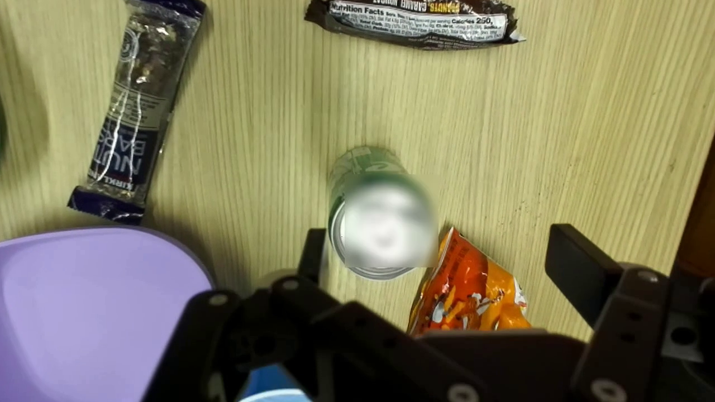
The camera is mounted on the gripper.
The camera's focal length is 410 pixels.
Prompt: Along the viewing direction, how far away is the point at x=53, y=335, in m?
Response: 0.327 m

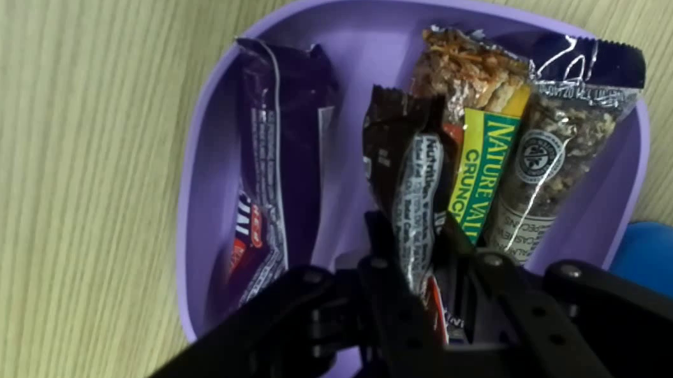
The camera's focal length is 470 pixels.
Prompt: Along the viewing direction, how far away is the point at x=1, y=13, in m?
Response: 0.168 m

